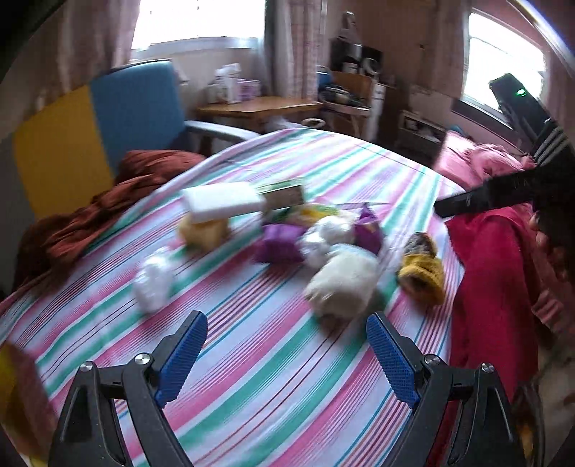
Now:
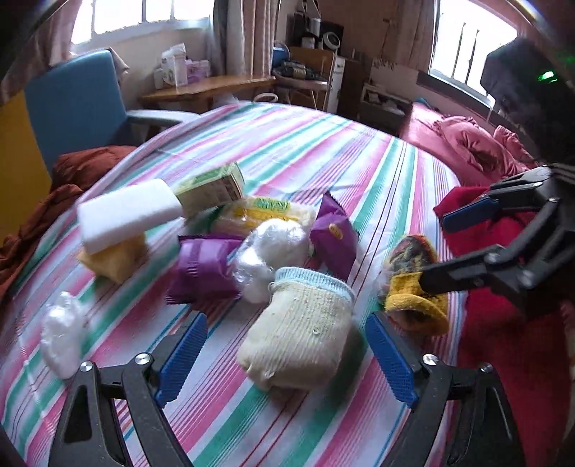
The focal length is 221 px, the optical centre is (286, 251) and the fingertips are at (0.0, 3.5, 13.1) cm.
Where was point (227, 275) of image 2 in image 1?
[296, 249]
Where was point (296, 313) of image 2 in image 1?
[344, 265]
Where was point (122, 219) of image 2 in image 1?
[222, 203]
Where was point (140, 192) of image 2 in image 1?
[231, 188]
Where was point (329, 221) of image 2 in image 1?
[366, 220]
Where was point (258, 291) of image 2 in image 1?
[318, 260]
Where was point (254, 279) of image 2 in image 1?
[316, 251]
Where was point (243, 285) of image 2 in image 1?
[307, 256]
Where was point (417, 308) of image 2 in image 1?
[419, 275]
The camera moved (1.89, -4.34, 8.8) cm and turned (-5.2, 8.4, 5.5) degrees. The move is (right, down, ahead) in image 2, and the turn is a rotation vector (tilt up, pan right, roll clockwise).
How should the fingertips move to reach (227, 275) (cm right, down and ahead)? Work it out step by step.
Match in image 1: (296, 249)
Lens distortion: small
Without the rotation = (296, 249) rotated by (5.2, -8.4, -5.5) degrees = (262, 229)
Shift in y = 229 - 275 = -46 px
Pixels from centre = 229 - 251 = -22 px
Depth = (focal length * move down - pixels from centre * move ahead) / shift = (221 * (-4.34) - (-22) * 8.8) / (-46) = (-959.14 - (-193.6)) / (-46) = -765.54 / (-46) = 16.6 cm
Right of the camera = (x - centre x) * depth / focal length = (227 - 286) * 16.6 / 221 = -4.4 cm
Down from the camera = (y - centre y) * depth / focal length = (275 - 251) * 16.6 / 221 = 1.8 cm
Offset = (right, down, depth) - fingertips = (-4.4, 1.8, 16.6) - (0.0, 3.5, 13.1) = (-4.4, -1.7, 3.5) cm
Is that point where the fingertips would close? no
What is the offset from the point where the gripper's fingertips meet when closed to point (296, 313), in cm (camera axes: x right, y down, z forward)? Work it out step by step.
Match in image 1: (344, 265)
Lens distortion: small
Without the rotation = (344, 265) rotated by (5.2, -8.4, -5.5) degrees = (311, 241)
Shift in y = 241 - 313 = -72 px
Pixels from centre = 241 - 251 = -10 px
Depth = (focal length * move down - pixels from centre * move ahead) / shift = (221 * (-4.34) - (-10) * 8.8) / (-72) = (-959.14 - (-88)) / (-72) = -871.14 / (-72) = 12.1 cm
Right of the camera = (x - centre x) * depth / focal length = (296 - 286) * 12.1 / 221 = 0.5 cm
Down from the camera = (y - centre y) * depth / focal length = (313 - 251) * 12.1 / 221 = 3.4 cm
Offset = (right, down, depth) - fingertips = (0.5, 3.4, 12.1) - (0.0, 3.5, 13.1) = (0.5, -0.1, -1.0) cm
Is that point where the fingertips would close? yes
